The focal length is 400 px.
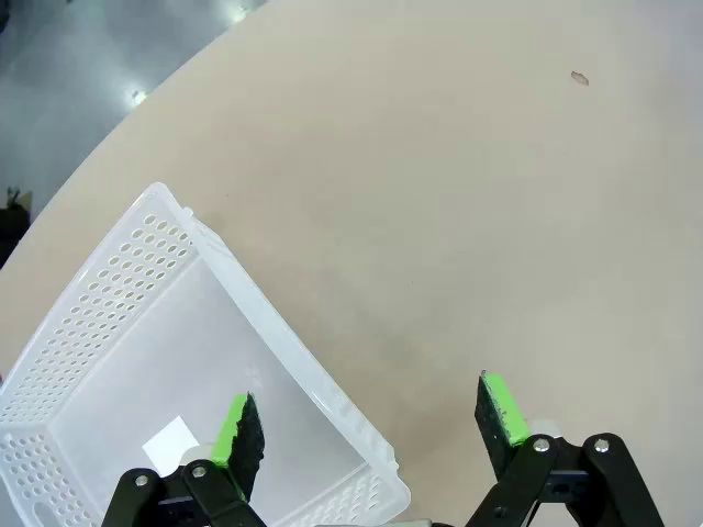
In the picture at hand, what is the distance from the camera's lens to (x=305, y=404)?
9.61 inches

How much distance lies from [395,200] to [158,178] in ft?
0.61

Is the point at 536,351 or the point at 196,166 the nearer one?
the point at 536,351

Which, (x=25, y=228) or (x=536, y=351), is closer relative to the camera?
(x=536, y=351)

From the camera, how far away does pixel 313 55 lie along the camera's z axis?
279mm

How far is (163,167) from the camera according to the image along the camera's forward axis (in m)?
0.29

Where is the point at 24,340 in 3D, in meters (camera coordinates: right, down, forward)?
(-0.323, 0.071, 0.295)

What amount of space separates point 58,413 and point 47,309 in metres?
0.10

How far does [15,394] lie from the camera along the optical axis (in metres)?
0.23

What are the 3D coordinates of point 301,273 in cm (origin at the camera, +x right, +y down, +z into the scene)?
(-3.2, 0.3, 25.6)

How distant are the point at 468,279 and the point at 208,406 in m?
0.20

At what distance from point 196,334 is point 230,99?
18.2 cm

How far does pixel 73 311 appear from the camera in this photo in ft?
0.71

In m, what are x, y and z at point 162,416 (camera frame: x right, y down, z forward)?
(-0.141, 0.110, 0.260)

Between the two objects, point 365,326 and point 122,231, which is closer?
point 122,231

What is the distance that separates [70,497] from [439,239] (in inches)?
14.82

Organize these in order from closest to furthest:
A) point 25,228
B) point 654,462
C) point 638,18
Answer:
1. point 654,462
2. point 638,18
3. point 25,228

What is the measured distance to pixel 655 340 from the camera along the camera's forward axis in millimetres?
209

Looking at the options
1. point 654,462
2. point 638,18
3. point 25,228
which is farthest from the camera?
point 25,228

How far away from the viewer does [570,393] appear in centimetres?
21.6

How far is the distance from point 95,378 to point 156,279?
0.11 m

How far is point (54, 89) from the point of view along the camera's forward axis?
1.51 meters

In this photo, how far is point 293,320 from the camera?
0.827 feet
